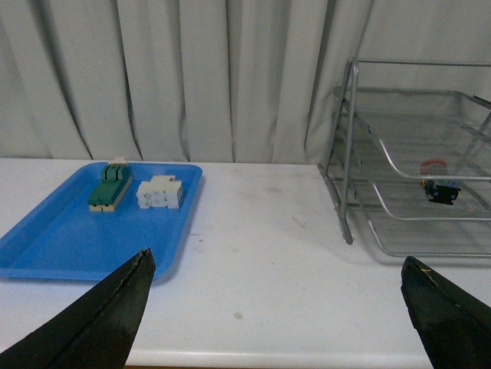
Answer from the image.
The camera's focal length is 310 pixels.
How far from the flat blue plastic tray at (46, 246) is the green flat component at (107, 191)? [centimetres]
about 14.0 centimetres

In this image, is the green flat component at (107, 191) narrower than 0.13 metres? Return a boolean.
true

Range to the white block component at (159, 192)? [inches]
about 22.3 inches

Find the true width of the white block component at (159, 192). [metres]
about 0.083 metres

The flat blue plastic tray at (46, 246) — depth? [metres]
about 0.495 metres

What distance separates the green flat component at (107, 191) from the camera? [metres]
about 0.582 metres

